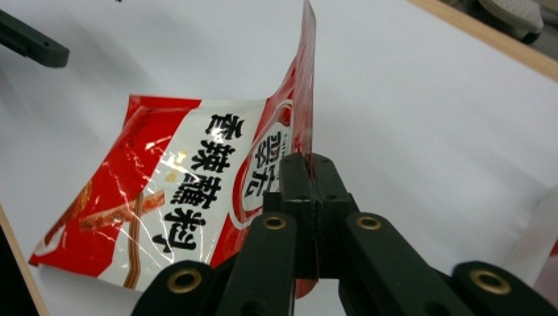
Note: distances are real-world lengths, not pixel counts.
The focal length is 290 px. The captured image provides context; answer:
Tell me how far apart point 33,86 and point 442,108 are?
388 mm

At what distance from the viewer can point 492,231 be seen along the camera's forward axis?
0.21 metres

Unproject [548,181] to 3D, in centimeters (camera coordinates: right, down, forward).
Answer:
(23.3, 2.0, 24.6)

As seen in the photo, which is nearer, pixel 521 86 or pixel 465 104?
pixel 465 104

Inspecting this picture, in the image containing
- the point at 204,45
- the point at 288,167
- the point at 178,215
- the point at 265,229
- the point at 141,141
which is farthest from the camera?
the point at 204,45

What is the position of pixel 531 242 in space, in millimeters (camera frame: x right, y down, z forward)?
(171, 58, 192)

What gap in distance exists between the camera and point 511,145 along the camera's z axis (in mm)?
265

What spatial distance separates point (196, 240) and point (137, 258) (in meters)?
0.04

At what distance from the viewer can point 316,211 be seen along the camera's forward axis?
0.08 meters

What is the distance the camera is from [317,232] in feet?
0.26

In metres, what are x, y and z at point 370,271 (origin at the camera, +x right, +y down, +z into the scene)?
(0.018, 0.023, 0.057)

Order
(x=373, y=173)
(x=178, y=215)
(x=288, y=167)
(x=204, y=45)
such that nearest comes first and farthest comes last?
(x=288, y=167)
(x=178, y=215)
(x=373, y=173)
(x=204, y=45)

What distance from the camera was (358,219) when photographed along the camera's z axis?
0.237 ft

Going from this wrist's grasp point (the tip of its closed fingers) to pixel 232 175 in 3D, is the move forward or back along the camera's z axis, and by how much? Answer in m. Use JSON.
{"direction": "forward", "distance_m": 0.092}

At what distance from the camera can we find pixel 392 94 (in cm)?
29.0

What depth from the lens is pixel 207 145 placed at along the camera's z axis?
216 mm

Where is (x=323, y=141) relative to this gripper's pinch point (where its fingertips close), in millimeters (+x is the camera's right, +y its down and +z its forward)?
(30, -21, 138)

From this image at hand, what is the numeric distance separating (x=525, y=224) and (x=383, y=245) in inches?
9.23

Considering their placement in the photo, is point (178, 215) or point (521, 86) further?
point (521, 86)

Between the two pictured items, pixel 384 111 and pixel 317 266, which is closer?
pixel 317 266

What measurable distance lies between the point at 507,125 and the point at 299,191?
29.5cm

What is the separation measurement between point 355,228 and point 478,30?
47.3 cm

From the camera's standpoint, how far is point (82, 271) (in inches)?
6.42

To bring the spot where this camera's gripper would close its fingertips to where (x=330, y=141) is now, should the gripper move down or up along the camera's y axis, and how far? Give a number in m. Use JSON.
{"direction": "up", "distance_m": 0.021}

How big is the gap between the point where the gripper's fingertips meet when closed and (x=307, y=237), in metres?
0.04

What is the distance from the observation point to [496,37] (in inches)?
15.81
